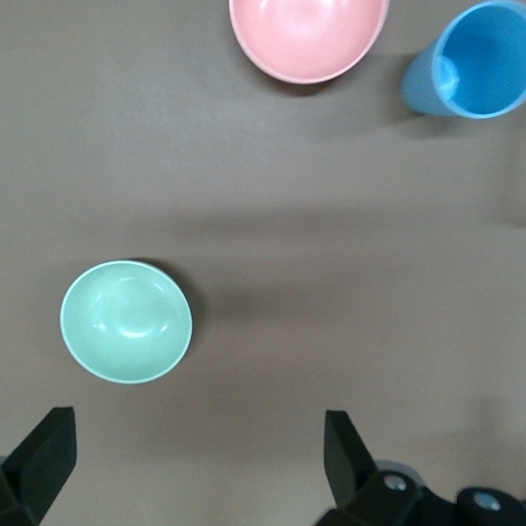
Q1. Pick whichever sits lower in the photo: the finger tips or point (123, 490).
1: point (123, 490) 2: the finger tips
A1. 1: point (123, 490)

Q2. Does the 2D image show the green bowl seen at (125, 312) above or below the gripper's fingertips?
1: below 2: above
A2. 2: above

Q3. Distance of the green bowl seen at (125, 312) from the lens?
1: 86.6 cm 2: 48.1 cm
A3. 2: 48.1 cm

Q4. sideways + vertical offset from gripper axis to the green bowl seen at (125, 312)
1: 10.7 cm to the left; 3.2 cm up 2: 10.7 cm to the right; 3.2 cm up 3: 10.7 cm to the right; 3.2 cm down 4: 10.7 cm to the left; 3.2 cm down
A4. 4: 10.7 cm to the left; 3.2 cm down

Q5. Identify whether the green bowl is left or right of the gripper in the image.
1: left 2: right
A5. 1: left

